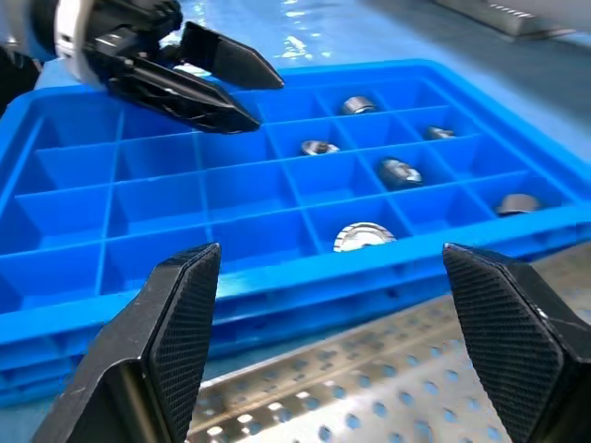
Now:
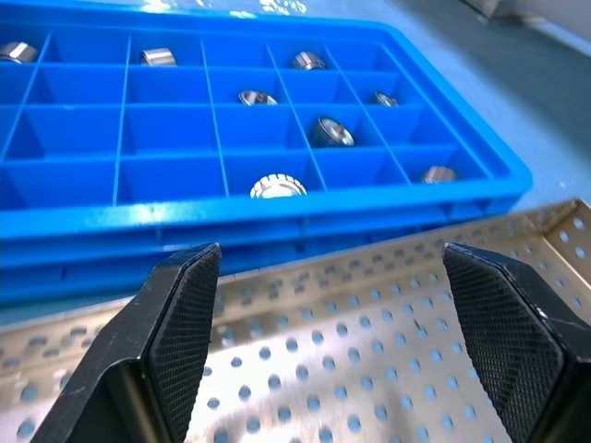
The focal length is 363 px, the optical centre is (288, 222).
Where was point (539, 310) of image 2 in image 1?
on the gripper
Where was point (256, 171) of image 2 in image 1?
[336, 221]
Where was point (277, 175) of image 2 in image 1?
[359, 224]
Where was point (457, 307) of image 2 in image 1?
on the gripper
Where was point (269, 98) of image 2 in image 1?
[330, 146]
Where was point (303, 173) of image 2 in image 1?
[382, 218]
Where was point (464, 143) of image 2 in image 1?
[537, 166]
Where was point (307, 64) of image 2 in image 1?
[358, 108]
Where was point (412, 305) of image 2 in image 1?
hidden
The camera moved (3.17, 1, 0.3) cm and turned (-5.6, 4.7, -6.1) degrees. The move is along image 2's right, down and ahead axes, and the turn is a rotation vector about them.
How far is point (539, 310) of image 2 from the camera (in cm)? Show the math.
Same point in image 1: it moves with the camera, so can't triangulate
Depth by eye ≈ 6.6 cm
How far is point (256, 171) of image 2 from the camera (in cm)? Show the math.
Same point in image 1: (336, 221)
Lens distortion: small
Corrected for the turn = (336, 221) rotated by (5.6, -4.7, 6.1) degrees = (308, 189)
Parallax in x = 308 - 256 = 52 px
Pixels from centre = 308 - 288 = 20 px
Depth = (focal length · move right - pixels from centre · move ahead) / parallax = (363 · 3.17 - 20 · 0.3) / 52 = (1150.71 - 6) / 52 = 1144.71 / 52 = 22.0 cm
